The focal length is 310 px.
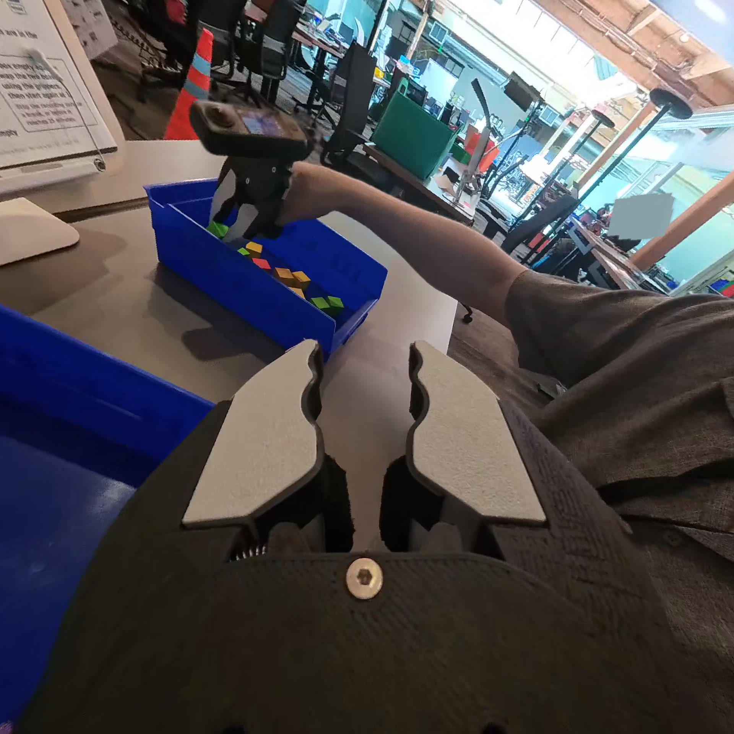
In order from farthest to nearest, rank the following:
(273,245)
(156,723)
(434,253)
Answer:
1. (273,245)
2. (434,253)
3. (156,723)

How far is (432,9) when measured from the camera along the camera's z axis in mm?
4795

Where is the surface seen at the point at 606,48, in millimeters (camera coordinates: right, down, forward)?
(3488, -4640, 4484)

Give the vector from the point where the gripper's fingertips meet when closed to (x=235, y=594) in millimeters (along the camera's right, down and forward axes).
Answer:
(-20, 45, -96)

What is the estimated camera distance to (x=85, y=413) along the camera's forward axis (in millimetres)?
260

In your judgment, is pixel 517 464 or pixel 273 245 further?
pixel 273 245

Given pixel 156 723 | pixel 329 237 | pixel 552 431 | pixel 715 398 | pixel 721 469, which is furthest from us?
pixel 329 237

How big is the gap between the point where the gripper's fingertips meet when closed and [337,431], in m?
0.275

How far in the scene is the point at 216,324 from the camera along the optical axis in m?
0.418

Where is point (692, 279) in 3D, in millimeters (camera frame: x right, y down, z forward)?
(4163, -1121, 3933)

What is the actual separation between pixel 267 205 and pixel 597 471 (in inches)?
18.06

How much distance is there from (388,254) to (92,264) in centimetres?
62.6

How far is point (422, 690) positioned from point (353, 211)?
18.16 inches

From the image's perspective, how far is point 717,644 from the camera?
0.615 ft

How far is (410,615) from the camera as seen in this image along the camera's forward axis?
4.5 centimetres

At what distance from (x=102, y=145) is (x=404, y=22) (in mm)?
6988

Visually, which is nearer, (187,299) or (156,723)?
(156,723)

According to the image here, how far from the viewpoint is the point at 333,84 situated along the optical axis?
3.829m

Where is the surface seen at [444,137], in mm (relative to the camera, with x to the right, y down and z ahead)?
(428, -1272, 1703)

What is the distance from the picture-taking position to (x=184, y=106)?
5.587 feet

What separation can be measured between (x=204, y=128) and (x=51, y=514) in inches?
13.45

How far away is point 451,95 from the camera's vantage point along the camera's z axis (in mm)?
4922

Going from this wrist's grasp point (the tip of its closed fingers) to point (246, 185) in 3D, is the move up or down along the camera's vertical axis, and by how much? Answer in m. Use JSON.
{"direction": "up", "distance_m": 0.213}

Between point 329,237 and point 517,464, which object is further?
point 329,237

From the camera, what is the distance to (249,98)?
11.462ft

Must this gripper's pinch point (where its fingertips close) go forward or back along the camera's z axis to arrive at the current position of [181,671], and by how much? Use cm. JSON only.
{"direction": "back", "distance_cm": 10.3}

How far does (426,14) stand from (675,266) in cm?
526.6
